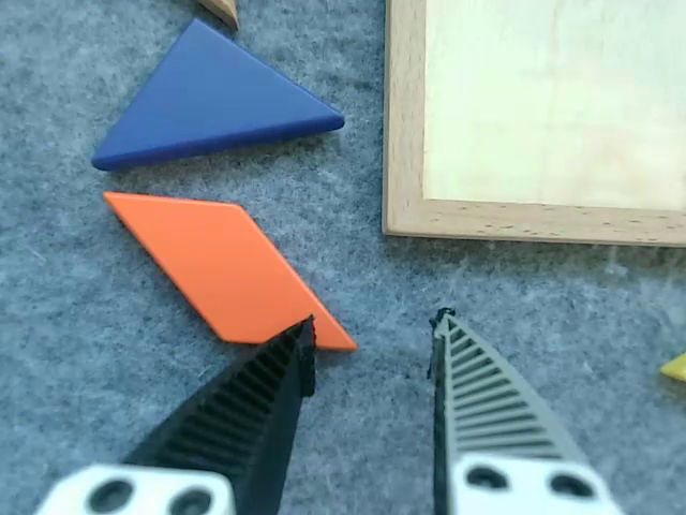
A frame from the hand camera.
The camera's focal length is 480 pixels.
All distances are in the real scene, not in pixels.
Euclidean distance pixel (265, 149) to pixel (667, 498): 150 mm
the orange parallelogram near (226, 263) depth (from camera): 122 mm
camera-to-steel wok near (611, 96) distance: Not in frame
